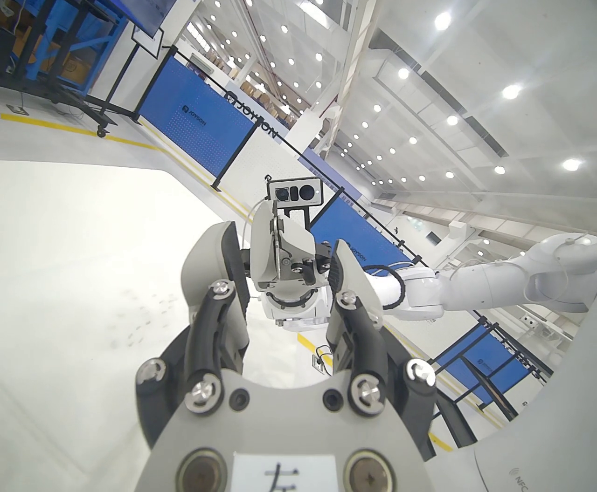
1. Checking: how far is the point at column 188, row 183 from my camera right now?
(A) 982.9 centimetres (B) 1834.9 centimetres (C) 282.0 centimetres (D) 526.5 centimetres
C
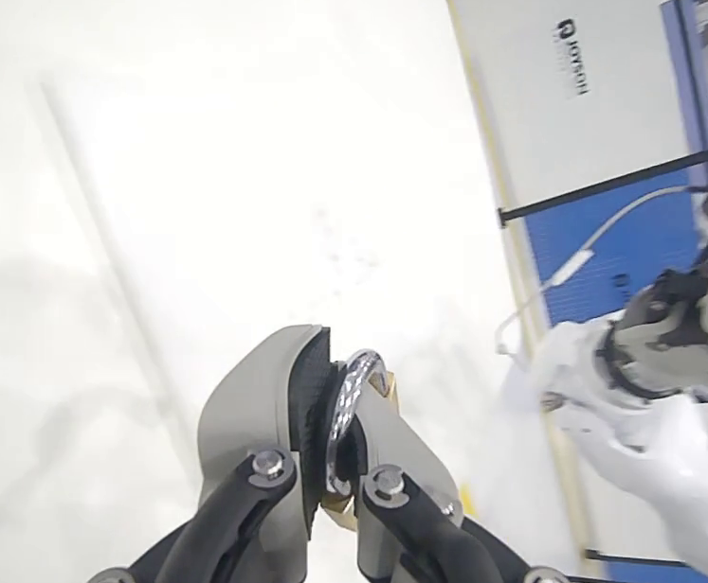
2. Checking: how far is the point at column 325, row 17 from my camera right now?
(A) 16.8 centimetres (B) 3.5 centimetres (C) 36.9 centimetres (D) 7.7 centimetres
C
